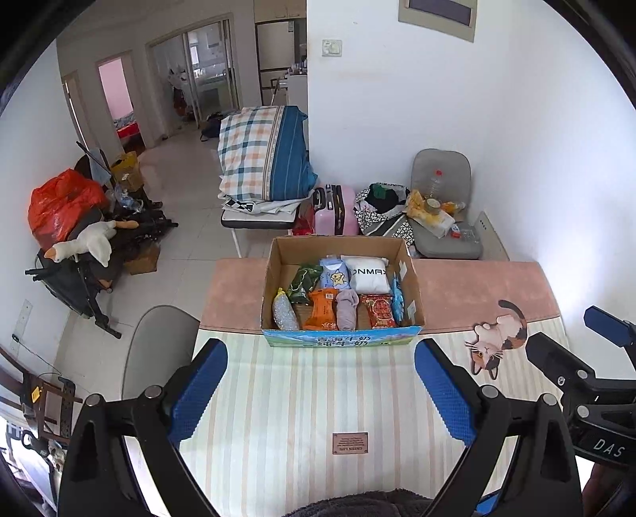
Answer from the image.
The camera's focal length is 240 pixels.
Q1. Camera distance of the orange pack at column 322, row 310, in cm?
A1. 56.7 cm

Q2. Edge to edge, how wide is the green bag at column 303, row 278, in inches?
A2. 2.5 in

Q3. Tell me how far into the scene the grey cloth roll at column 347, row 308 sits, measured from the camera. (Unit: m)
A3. 0.561 m

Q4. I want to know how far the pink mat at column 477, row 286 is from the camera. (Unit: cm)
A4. 65.6 cm

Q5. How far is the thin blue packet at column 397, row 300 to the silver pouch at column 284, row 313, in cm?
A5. 28.4 cm

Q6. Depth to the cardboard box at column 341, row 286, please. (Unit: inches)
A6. 24.4 in

